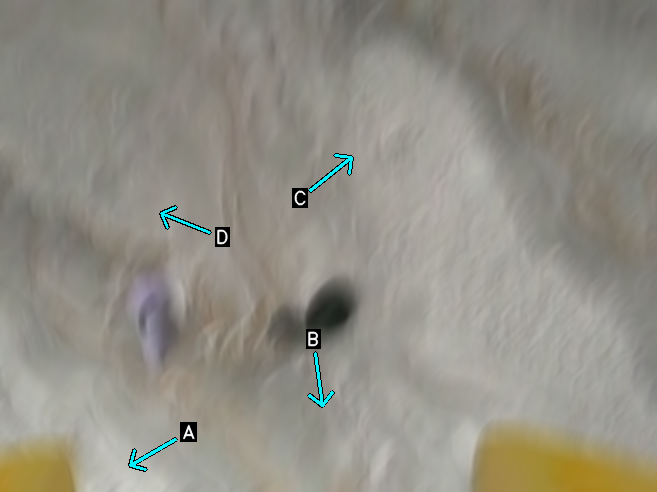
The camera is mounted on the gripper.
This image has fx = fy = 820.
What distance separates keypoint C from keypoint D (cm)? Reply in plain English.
Around 8.3 cm.
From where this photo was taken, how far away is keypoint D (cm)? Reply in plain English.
33.1 cm or so.
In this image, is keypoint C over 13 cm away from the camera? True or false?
True.
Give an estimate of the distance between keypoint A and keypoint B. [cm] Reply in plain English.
Around 8.2 cm.
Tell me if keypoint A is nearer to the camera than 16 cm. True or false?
False.
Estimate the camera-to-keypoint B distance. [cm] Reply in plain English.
29.9 cm.
